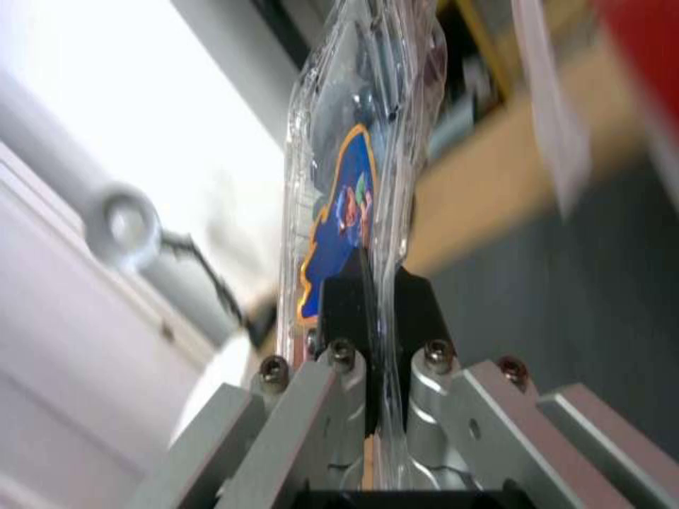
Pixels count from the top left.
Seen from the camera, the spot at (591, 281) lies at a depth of 25 cm.
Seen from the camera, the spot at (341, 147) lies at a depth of 15 cm.
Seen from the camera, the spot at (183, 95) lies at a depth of 80 cm.
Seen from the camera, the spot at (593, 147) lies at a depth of 30 cm.
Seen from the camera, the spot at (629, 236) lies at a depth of 24 cm.
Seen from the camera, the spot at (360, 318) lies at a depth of 10 cm.
